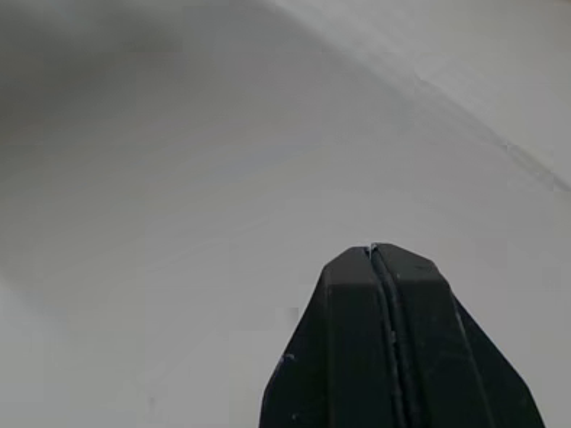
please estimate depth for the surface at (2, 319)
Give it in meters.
Estimated at 0.177m.

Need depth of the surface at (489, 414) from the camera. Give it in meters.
Somewhere near 0.059m.

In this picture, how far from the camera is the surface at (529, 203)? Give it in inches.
8.7in from the camera.

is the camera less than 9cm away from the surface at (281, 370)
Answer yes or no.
yes

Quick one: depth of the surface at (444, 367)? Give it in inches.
2.5in or so.

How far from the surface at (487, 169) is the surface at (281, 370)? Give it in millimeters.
approx 186mm

